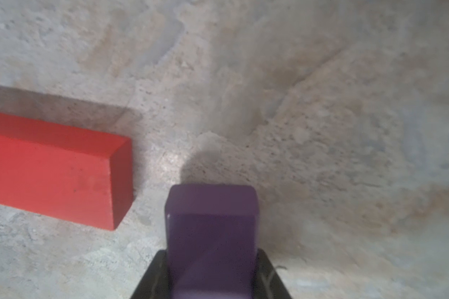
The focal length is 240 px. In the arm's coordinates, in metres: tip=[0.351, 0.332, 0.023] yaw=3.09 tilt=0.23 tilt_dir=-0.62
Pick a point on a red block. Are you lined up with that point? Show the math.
Red block: pixel (53, 170)
Where the gripper would land: (211, 257)
Error right in the image ≈ -0.052 m
Error up in the image ≈ 0.037 m
Image right, in the arm's axes = (cos(yaw), sin(yaw)) = (cos(3.09), sin(3.09)) = (-0.999, 0.052)
Image up, in the arm's axes = (-sin(yaw), cos(yaw)) = (-0.052, -0.999)
Move = error right · image right + error up · image up = -0.052 · (-0.999, 0.052) + 0.037 · (-0.052, -0.999) = (0.050, -0.040) m
Target = tip + move = (0.351, 0.332) + (0.050, -0.040) = (0.401, 0.292) m
Distance to move = √(0.050² + (-0.040)²) = 0.064 m
Lined up (within 0.02 m)? 0.064 ≥ 0.02, so no
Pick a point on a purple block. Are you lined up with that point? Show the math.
Purple block: pixel (210, 213)
Where the gripper would land: (211, 257)
Error right in the image ≈ 0.002 m
Error up in the image ≈ 0.029 m
Image right, in the arm's axes = (cos(yaw), sin(yaw)) = (cos(3.09), sin(3.09)) = (-0.999, 0.052)
Image up, in the arm's axes = (-sin(yaw), cos(yaw)) = (-0.052, -0.999)
Move = error right · image right + error up · image up = 0.002 · (-0.999, 0.052) + 0.029 · (-0.052, -0.999) = (-0.004, -0.029) m
Target = tip + move = (0.351, 0.332) + (-0.004, -0.029) = (0.347, 0.303) m
Distance to move = √((-0.004)² + (-0.029)²) = 0.029 m
Lined up (within 0.02 m)? 0.029 ≥ 0.02, so no
